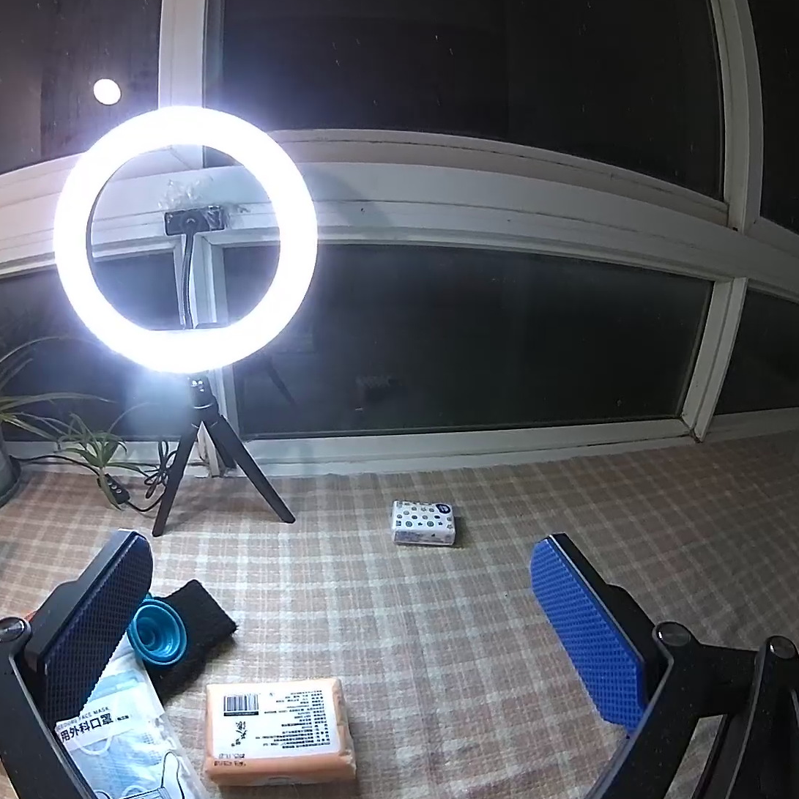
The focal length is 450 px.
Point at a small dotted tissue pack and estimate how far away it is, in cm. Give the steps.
Position in the image: (424, 522)
Endpoints: (390, 522), (455, 524)
Span in the image = sqrt((455 - 390)**2 + (524 - 522)**2) = 65 px
Physical span ~ 7.6 cm
Distance from the camera = focal length * physical span / span in the image = 450 * 7.6 / 65 = 52.6 cm
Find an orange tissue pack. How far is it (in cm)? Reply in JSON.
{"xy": [280, 731], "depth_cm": 26.7}
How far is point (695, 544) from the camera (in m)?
0.459
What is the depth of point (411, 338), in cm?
62.1
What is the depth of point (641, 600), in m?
0.398
